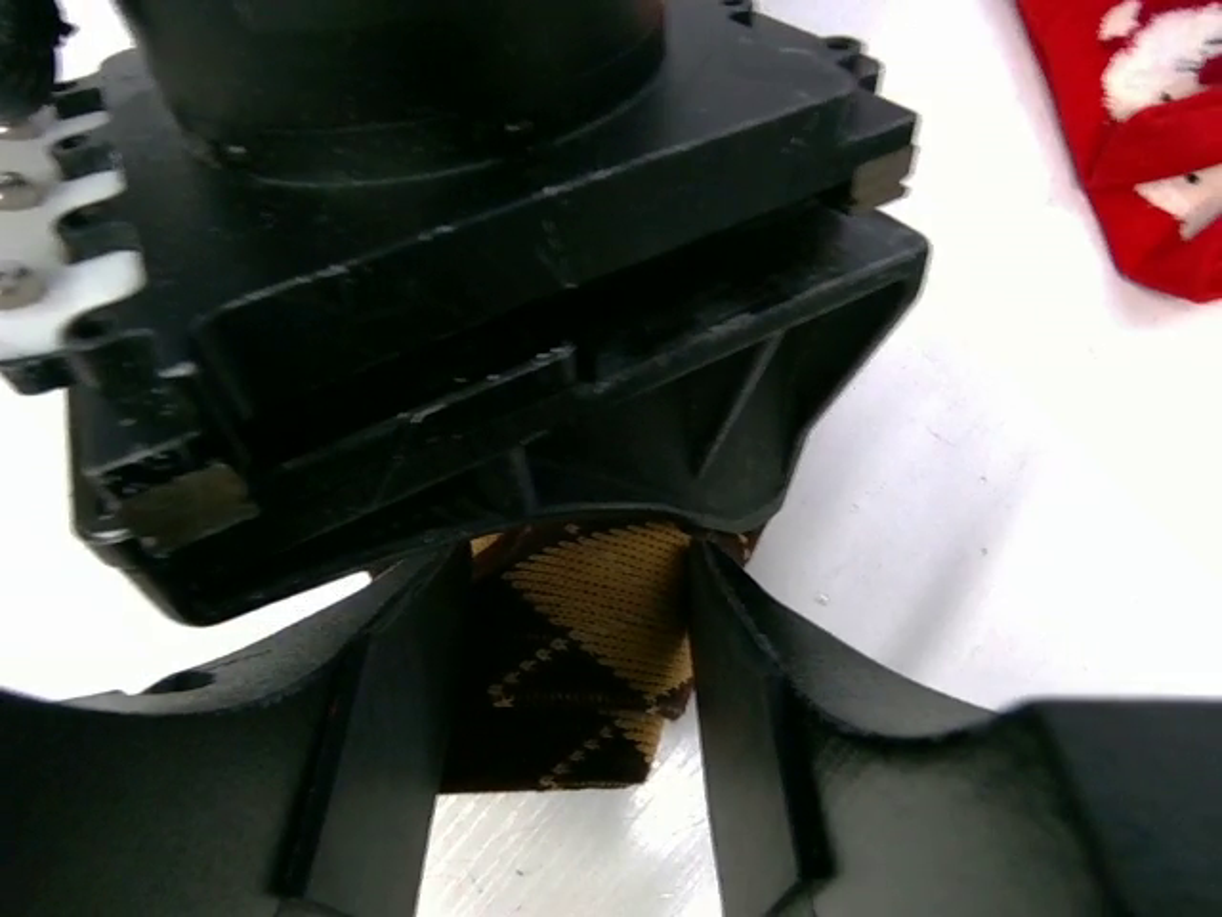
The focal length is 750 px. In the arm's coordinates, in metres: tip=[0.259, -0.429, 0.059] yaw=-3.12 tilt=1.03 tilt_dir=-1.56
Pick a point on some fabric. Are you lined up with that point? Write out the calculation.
Fabric: pixel (1131, 65)
Going straight down, the gripper lands at: (578, 552)
Gap right in the image ≈ 0.143 m
Gap up in the image ≈ 0.131 m
Image right, in the arm's axes = (cos(yaw), sin(yaw)) = (cos(-3.12), sin(-3.12)) = (-1.000, -0.022)
Image up, in the arm's axes = (-sin(yaw), cos(yaw)) = (0.022, -1.000)
Move = gap right × image right + gap up × image up = 0.143 × (-1.000, -0.022) + 0.131 × (0.022, -1.000) = (-0.140, -0.134) m
New position = tip + move = (0.259, -0.429) + (-0.140, -0.134) = (0.119, -0.563) m
Distance to move = √((-0.140)² + (-0.134)²) = 0.194 m
Lined up (within 0.02 m)? 0.194 ≥ 0.02, so no
